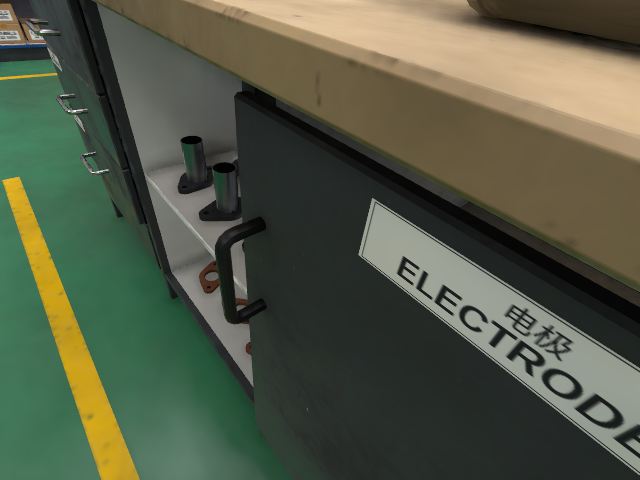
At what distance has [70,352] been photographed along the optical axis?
0.889 meters

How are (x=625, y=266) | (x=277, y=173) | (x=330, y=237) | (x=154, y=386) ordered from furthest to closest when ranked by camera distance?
(x=154, y=386) > (x=277, y=173) > (x=330, y=237) > (x=625, y=266)

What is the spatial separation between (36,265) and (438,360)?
1.364 metres

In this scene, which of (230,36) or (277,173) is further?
(277,173)

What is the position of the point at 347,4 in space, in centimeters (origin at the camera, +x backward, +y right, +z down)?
(-24.5, 2.0, -17.6)

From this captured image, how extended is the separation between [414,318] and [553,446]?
0.285ft

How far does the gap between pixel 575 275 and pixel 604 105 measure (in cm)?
6.9

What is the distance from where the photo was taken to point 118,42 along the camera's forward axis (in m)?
0.606

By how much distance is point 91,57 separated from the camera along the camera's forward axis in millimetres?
612

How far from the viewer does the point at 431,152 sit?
0.375ft

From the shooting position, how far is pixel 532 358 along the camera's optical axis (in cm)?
15.0

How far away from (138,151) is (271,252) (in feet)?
1.929

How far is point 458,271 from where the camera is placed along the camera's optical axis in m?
0.162

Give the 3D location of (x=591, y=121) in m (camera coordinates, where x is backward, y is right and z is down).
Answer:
(-0.082, 0.068, -0.030)

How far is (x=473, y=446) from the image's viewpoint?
203 mm

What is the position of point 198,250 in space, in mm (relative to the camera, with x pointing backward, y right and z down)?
(-1009, -374, 32)

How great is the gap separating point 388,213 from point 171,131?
2.392 ft

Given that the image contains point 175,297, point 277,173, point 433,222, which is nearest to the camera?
point 433,222

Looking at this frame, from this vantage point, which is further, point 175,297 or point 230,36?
point 175,297

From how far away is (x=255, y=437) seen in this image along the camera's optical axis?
779mm

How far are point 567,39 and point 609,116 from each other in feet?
0.603

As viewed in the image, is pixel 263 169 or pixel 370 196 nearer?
pixel 370 196

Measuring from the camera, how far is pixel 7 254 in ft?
3.691
